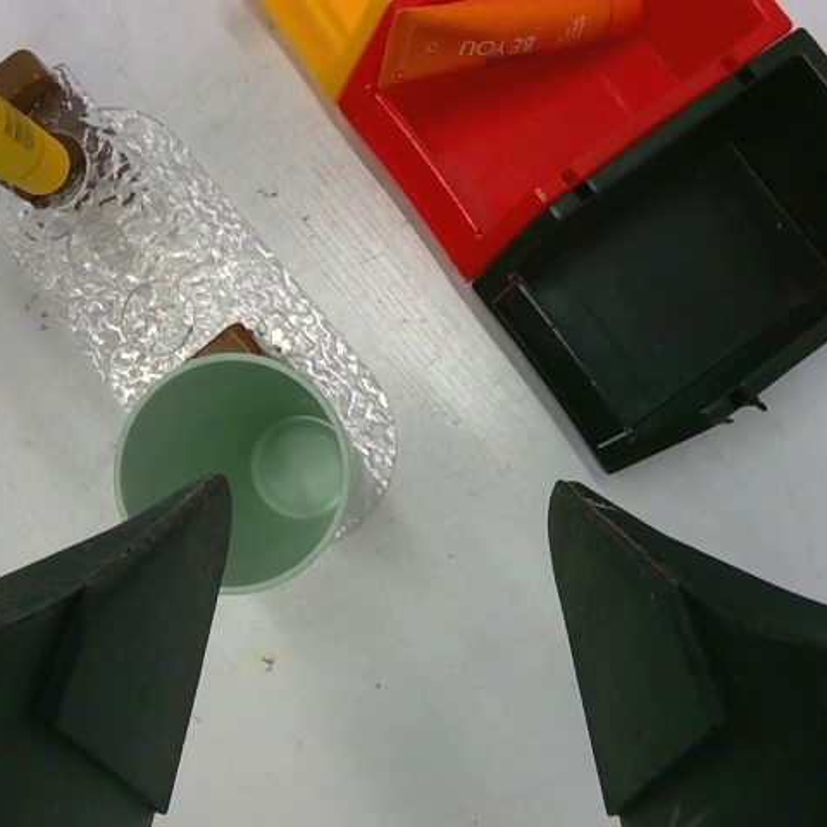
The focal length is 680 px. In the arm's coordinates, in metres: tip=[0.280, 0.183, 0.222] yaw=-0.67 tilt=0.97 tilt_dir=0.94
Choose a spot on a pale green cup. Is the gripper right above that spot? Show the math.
Pale green cup: at (240, 417)
Spot straight below the gripper: (414, 485)
Gap right in the image ≈ -0.083 m
Gap up in the image ≈ 0.032 m
Image right, in the arm's axes = (cos(yaw), sin(yaw)) = (cos(-0.67), sin(-0.67)) = (0.784, -0.621)
Image up, in the arm's axes = (-sin(yaw), cos(yaw)) = (0.621, 0.784)
Move = gap right × image right + gap up × image up = -0.083 × (0.784, -0.621) + 0.032 × (0.621, 0.784) = (-0.045, 0.077) m
New position = tip + move = (0.280, 0.183) + (-0.045, 0.077) = (0.235, 0.260) m
Distance to move = √((-0.045)² + 0.077²) = 0.089 m
Lined up (within 0.02 m)? 0.089 ≥ 0.02, so no
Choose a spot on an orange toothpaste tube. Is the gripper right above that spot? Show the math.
Orange toothpaste tube: at (459, 35)
Spot straight below the gripper: (414, 485)
Gap right in the image ≈ 0.022 m
Gap up in the image ≈ 0.217 m
Image right, in the arm's axes = (cos(yaw), sin(yaw)) = (cos(-0.67), sin(-0.67)) = (0.784, -0.621)
Image up, in the arm's axes = (-sin(yaw), cos(yaw)) = (0.621, 0.784)
Move = gap right × image right + gap up × image up = 0.022 × (0.784, -0.621) + 0.217 × (0.621, 0.784) = (0.152, 0.156) m
New position = tip + move = (0.280, 0.183) + (0.152, 0.156) = (0.432, 0.339) m
Distance to move = √(0.152² + 0.156²) = 0.218 m
Lined up (within 0.02 m)? 0.218 ≥ 0.02, so no
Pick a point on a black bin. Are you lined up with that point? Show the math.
Black bin: at (769, 216)
Spot straight below the gripper: (414, 485)
Gap right in the image ≈ 0.193 m
Gap up in the image ≈ 0.148 m
Image right, in the arm's axes = (cos(yaw), sin(yaw)) = (cos(-0.67), sin(-0.67)) = (0.784, -0.621)
Image up, in the arm's axes = (-sin(yaw), cos(yaw)) = (0.621, 0.784)
Move = gap right × image right + gap up × image up = 0.193 × (0.784, -0.621) + 0.148 × (0.621, 0.784) = (0.243, -0.004) m
New position = tip + move = (0.280, 0.183) + (0.243, -0.004) = (0.523, 0.179) m
Distance to move = √(0.243² + (-0.004)²) = 0.243 m
Lined up (within 0.02 m)? 0.243 ≥ 0.02, so no
